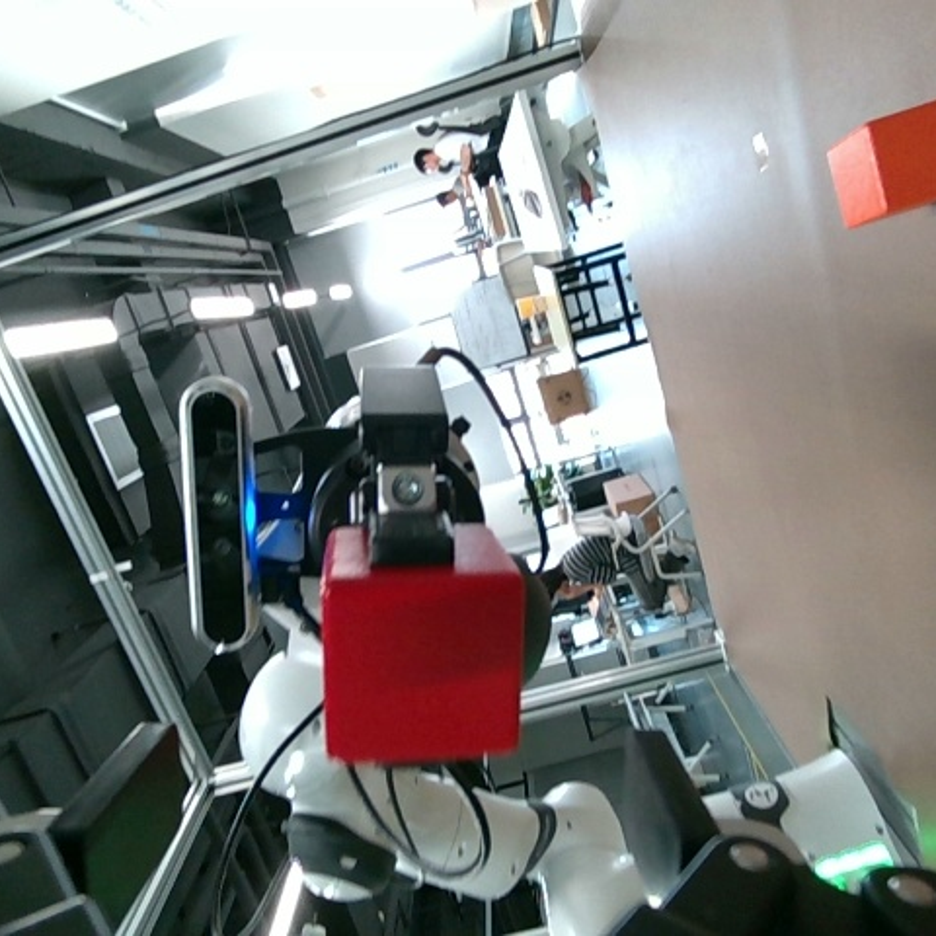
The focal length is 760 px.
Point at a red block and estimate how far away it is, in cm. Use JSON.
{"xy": [905, 160], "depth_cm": 39.7}
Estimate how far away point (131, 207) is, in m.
1.340
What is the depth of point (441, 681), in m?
0.172
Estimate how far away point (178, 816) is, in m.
0.151
